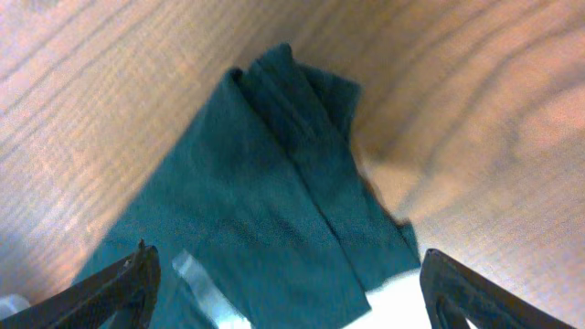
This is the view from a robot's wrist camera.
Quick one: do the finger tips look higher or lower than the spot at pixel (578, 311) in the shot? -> higher
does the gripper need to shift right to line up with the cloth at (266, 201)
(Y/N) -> N
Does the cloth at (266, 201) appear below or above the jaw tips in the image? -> above
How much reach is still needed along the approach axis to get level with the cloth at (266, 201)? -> 6.5 cm
